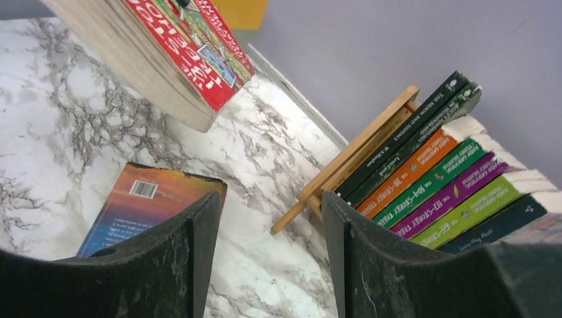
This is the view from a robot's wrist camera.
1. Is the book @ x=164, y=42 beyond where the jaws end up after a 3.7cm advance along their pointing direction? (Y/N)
Y
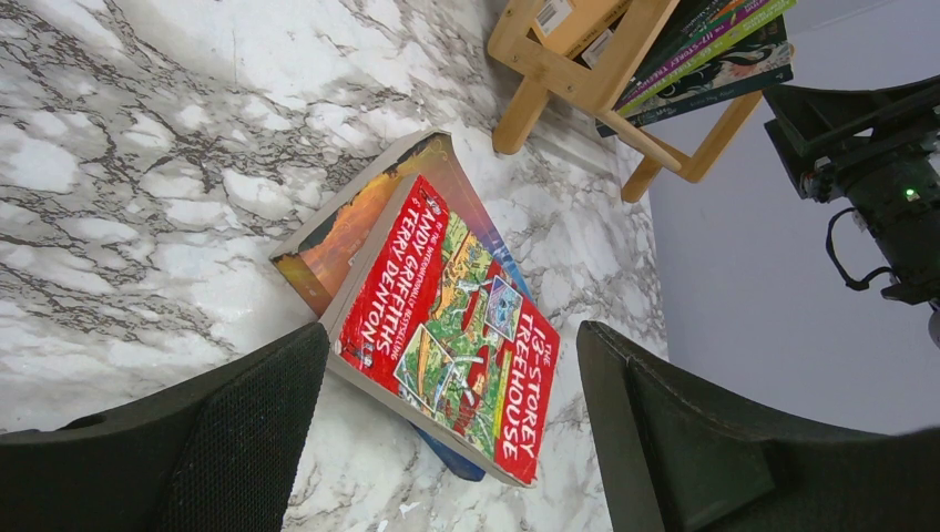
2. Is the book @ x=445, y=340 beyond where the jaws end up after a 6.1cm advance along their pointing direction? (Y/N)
Y
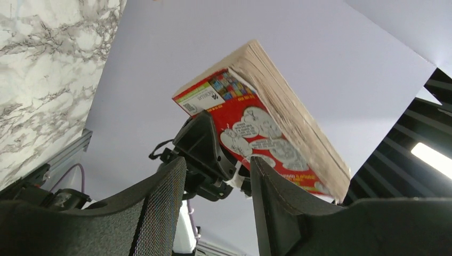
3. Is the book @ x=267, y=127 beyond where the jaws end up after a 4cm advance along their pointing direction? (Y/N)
Y
